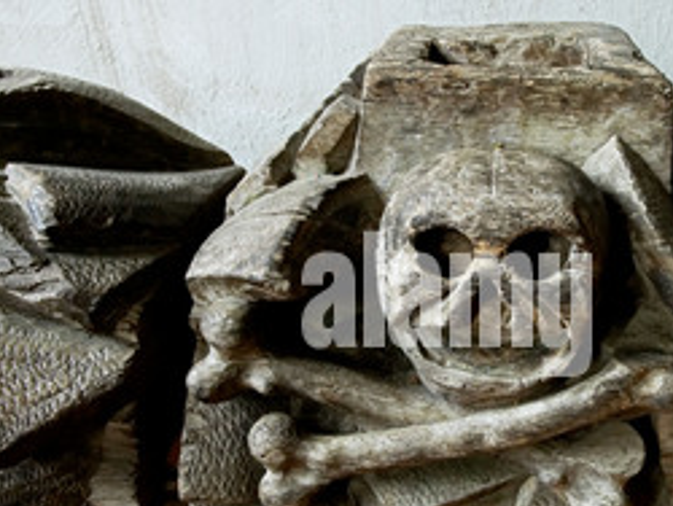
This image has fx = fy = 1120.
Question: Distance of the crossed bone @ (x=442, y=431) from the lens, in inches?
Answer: Approx. 37.9 inches.

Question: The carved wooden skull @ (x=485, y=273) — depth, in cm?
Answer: Approx. 87.6 centimetres.

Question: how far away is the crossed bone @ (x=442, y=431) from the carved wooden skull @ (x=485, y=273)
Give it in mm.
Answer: Approx. 160 millimetres.

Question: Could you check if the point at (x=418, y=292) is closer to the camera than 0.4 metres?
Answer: No.

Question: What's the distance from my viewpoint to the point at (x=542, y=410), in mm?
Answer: Approx. 938 millimetres.

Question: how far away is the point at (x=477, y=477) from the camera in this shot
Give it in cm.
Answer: Approx. 102.1 centimetres.

